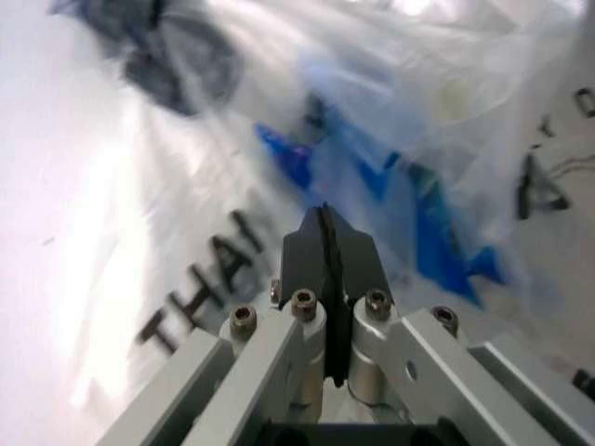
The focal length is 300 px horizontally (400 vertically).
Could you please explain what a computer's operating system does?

It manages the computer's hardware and lets other programs run on it.

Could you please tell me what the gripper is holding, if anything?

Nothing; its jaws look closed.

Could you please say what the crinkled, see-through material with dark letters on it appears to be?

Plastic, probably a bag

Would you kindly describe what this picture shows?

A gripper with dark fingertips and grey metal arms is in front of crinkled, see-through plastic with dark lettering and bright blue patches.

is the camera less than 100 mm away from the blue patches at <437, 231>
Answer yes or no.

no

